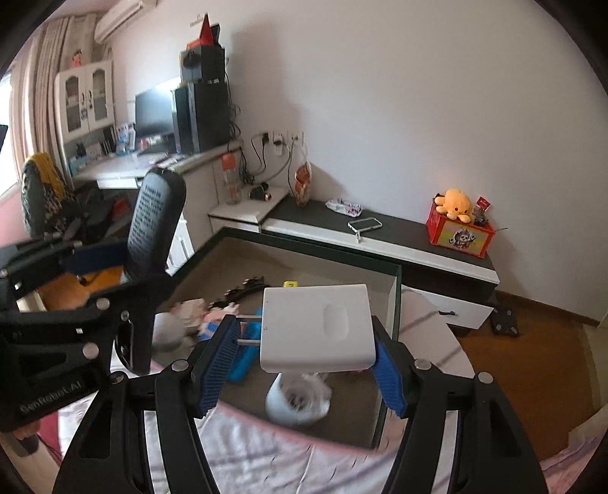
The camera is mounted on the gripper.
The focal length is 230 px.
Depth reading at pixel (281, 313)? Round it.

Roughly 10 centimetres from the viewpoint.

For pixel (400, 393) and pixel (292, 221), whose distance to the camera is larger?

Pixel (292, 221) is more distant.

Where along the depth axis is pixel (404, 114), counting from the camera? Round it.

86 centimetres.

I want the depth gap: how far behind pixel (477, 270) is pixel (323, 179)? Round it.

Close to 36 centimetres.

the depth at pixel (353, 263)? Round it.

Roughly 32 centimetres.

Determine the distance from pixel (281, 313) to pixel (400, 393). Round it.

Roughly 6 centimetres in a straight line.

